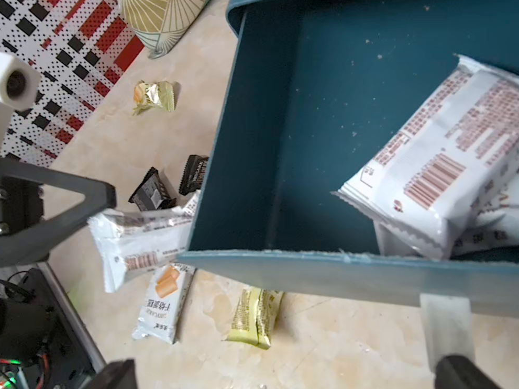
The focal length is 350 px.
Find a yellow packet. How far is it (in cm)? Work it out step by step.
Position in the image: (256, 312)
Endpoints: (236, 311), (274, 321)
Apparent size = √((274 - 236)² + (321 - 311)²) = 39 px
Actual size ≈ 3.7 cm
Distance = focal length × actual size / apparent size = 350 × 3.7 / 39 = 33.2 cm
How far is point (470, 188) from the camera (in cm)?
12.8
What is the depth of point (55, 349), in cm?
41.9
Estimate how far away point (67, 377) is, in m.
0.40
